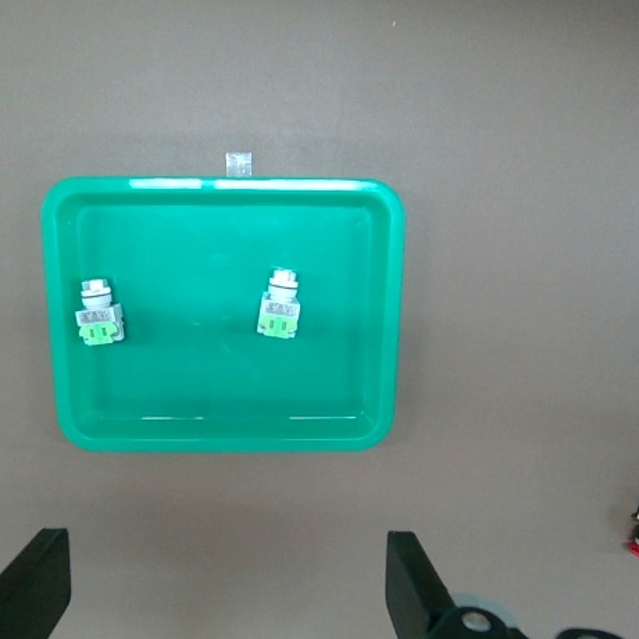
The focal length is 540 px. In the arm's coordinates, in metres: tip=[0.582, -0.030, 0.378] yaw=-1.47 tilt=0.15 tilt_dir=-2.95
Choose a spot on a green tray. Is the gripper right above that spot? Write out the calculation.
Green tray: pixel (186, 250)
Going straight down, the gripper lands at: (248, 310)
Error right in the picture ≈ -0.058 m
Error up in the picture ≈ 0.060 m
Picture right, in the arm's axes = (cos(yaw), sin(yaw)) = (cos(-1.47), sin(-1.47)) = (0.101, -0.995)
Picture up, in the arm's axes = (-sin(yaw), cos(yaw)) = (0.995, 0.101)
Move = error right × picture right + error up × picture up = -0.058 × (0.101, -0.995) + 0.060 × (0.995, 0.101) = (0.054, 0.064) m
Goal = tip + move = (0.582, -0.030) + (0.054, 0.064) = (0.636, 0.034) m
Distance to move = √(0.054² + 0.064²) = 0.084 m
Lined up (within 0.02 m)? 0.084 ≥ 0.02, so no
